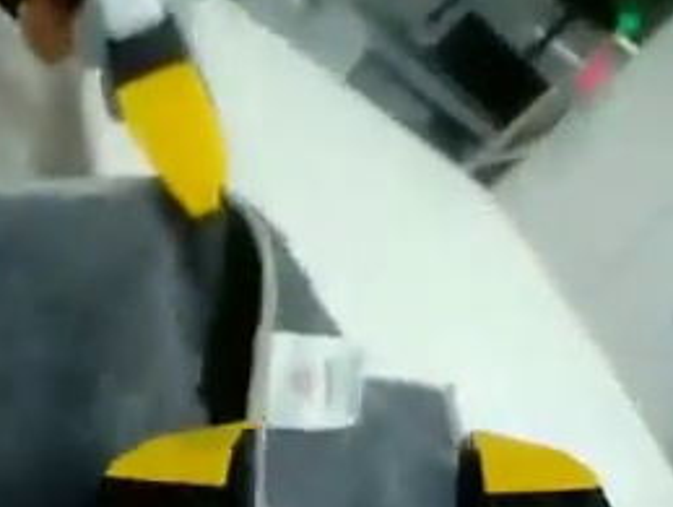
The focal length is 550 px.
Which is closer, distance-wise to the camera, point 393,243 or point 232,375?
point 232,375

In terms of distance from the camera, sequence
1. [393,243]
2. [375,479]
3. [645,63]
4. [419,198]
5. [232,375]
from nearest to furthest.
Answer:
[232,375], [375,479], [393,243], [419,198], [645,63]

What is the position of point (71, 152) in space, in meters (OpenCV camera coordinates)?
(-0.131, -0.047, 0.246)

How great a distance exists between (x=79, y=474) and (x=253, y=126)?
0.341m

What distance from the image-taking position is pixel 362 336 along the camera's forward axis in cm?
33.7

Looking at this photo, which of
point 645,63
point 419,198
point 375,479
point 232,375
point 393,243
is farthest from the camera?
point 645,63

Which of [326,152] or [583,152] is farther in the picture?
[583,152]

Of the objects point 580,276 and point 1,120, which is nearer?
point 1,120

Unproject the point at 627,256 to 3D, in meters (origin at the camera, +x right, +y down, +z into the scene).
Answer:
(1.365, 0.047, 2.344)

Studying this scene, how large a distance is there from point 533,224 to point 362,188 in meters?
2.376

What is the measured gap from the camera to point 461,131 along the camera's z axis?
276.2 cm

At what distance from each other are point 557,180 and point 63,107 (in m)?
2.718

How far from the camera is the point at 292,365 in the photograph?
0.174m

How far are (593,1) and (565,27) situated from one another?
288 mm

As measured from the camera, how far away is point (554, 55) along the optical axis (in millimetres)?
3353

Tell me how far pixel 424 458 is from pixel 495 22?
13.258 feet

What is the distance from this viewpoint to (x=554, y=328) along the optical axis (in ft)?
2.373

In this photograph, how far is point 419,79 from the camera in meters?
2.377

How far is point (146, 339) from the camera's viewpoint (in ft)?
0.542

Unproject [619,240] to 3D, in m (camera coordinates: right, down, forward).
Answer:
(1.343, -0.028, 2.380)

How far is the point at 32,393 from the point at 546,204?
9.148ft

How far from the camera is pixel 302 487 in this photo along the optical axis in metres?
0.201

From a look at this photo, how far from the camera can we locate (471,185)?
0.977 meters
